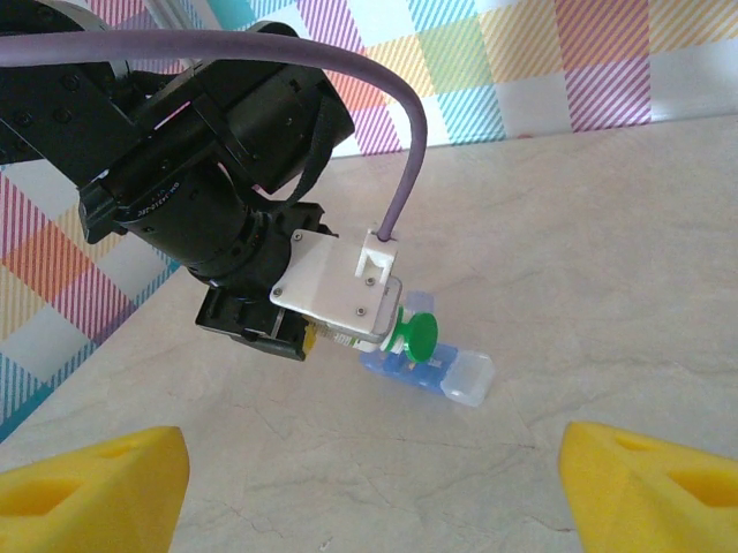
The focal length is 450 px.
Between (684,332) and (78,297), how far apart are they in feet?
2.573

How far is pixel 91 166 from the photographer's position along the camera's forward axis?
201mm

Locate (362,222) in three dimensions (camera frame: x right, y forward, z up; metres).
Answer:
(-0.001, 0.622, 0.076)

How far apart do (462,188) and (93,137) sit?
462mm

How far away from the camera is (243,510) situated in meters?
0.362

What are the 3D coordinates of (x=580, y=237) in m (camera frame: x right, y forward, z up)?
(0.209, 0.434, 0.039)

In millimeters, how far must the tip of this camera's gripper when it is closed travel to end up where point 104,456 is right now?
49

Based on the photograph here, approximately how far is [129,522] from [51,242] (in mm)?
747

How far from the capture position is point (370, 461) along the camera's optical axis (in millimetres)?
350

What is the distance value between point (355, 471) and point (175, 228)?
0.231 m

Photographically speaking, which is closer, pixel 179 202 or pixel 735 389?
pixel 179 202

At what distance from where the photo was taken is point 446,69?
61.1 centimetres

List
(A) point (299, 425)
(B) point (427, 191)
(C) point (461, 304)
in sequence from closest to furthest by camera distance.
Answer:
(A) point (299, 425), (C) point (461, 304), (B) point (427, 191)

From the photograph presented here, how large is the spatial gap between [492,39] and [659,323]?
39.7 centimetres

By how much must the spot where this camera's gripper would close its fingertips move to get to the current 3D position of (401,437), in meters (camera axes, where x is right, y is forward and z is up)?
(0.028, 0.262, -0.090)

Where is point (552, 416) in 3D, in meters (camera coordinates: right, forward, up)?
(0.133, 0.317, -0.097)

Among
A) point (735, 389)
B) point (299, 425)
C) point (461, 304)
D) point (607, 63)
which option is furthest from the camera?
point (607, 63)

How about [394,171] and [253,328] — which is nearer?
[253,328]

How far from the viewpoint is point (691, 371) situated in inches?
11.85

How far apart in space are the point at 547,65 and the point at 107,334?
766mm

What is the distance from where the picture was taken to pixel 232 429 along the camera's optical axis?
1.428 ft

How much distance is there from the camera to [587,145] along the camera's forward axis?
53.8 cm

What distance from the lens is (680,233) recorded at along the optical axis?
0.389m

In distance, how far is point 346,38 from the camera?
65.8 centimetres

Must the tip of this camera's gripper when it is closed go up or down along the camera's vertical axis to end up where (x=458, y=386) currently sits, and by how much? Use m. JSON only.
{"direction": "down", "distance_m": 0.049}

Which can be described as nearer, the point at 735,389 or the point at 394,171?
the point at 735,389

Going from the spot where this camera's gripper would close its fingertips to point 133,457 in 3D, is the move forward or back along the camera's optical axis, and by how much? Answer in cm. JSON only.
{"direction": "back", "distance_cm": 1.7}
